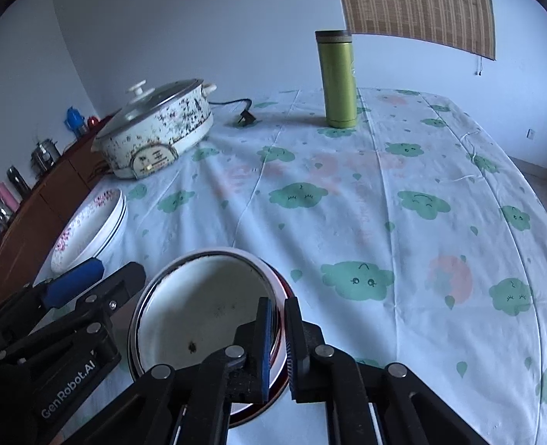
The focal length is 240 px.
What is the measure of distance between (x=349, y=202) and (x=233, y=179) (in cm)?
17.2

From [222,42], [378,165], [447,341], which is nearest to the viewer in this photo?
[447,341]

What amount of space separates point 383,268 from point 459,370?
0.123 meters

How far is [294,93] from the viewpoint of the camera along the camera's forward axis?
601 mm

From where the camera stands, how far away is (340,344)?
0.538 ft

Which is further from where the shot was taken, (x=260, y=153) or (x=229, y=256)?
(x=260, y=153)

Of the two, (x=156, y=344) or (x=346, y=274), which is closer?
(x=156, y=344)

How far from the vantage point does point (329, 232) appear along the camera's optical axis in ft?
0.804

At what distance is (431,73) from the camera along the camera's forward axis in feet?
3.838

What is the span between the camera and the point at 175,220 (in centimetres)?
31.1

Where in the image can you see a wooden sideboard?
(40, 201)

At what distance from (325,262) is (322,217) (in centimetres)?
6.0

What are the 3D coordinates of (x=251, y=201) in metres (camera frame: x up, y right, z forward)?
(0.027, -0.028, 0.303)

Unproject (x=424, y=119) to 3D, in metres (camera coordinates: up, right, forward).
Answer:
(0.225, 0.318, 0.396)

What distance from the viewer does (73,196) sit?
58.34 inches

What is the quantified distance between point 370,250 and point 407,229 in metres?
0.053

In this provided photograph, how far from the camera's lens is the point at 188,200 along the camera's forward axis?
0.337m

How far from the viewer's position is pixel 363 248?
22.3 cm

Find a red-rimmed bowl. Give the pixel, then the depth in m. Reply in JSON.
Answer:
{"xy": [278, 286], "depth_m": 0.127}
